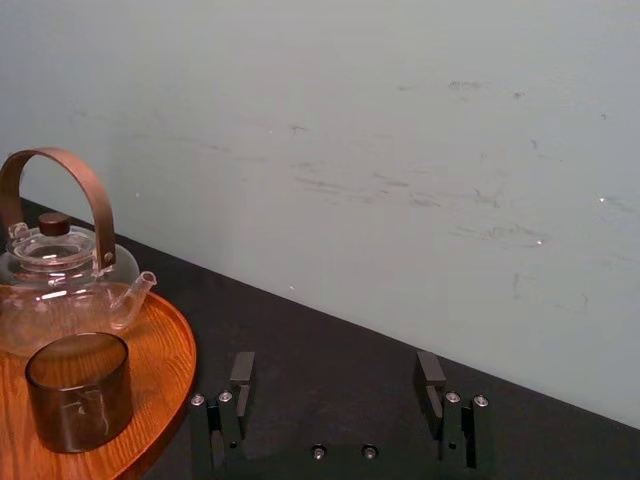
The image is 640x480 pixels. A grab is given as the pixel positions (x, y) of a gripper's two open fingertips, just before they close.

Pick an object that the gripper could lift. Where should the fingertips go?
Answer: [[10, 408], [144, 372]]

